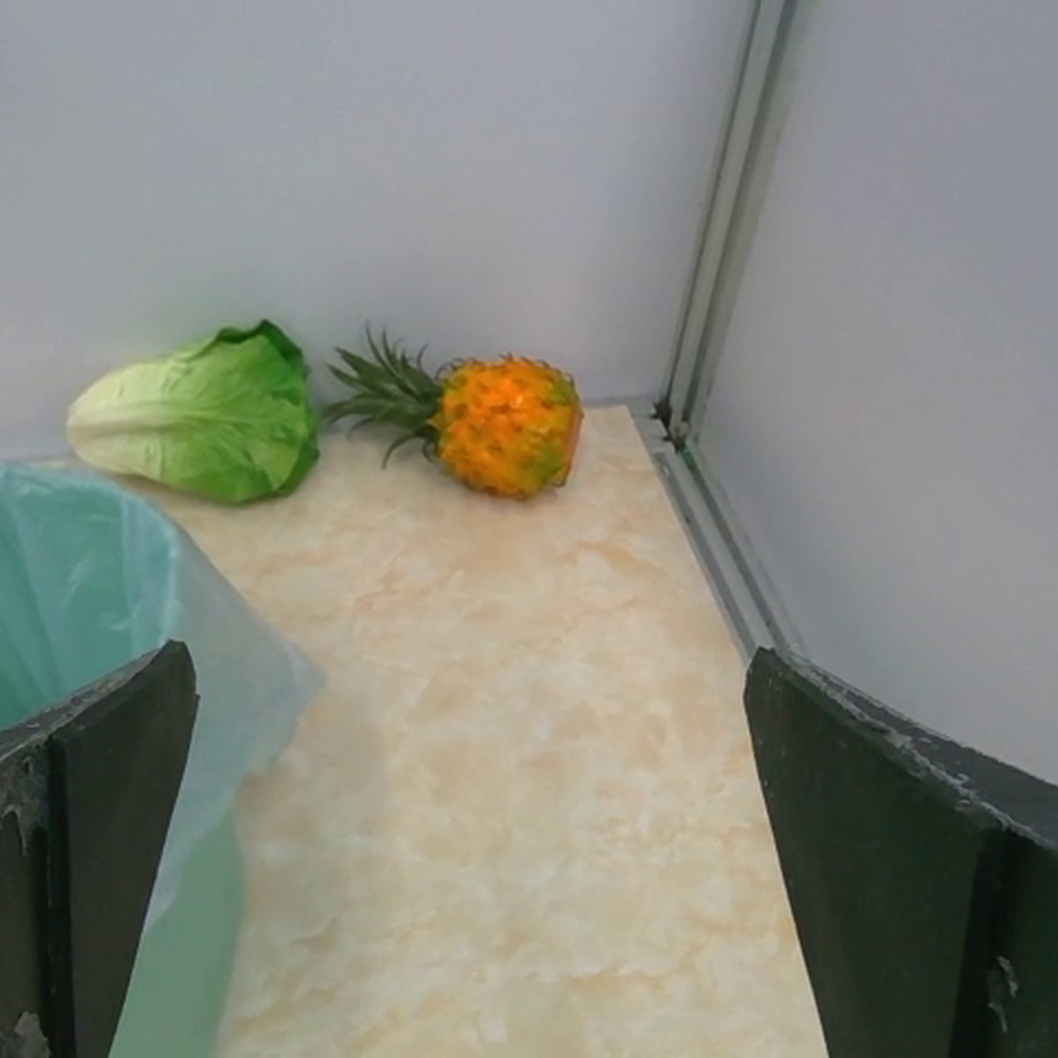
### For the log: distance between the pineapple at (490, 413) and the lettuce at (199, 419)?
205 mm

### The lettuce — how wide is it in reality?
108 mm

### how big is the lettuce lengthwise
171 mm

